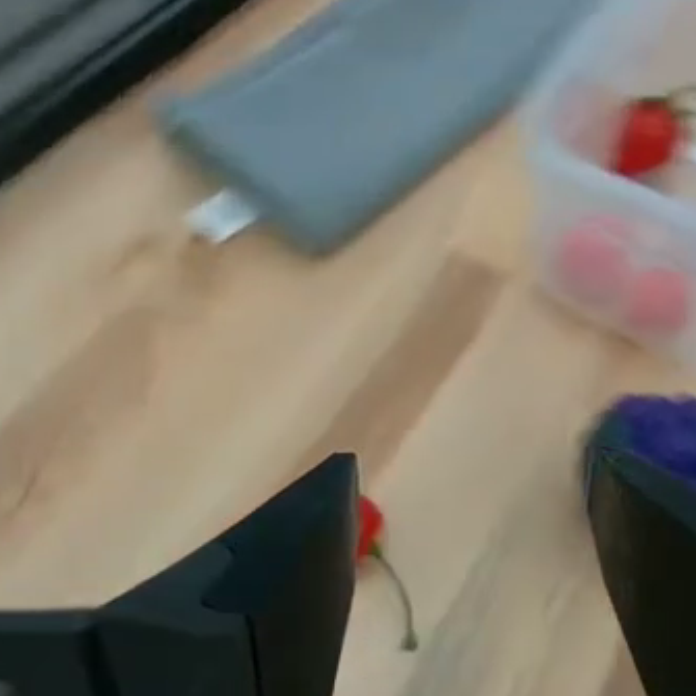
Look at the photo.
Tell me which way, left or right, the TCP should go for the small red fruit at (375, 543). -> Going by the photo, left.
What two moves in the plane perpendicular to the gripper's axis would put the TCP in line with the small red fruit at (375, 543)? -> Move 2.1 cm left and 7.8 cm down.
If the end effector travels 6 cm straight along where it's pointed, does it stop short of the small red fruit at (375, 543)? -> Yes.
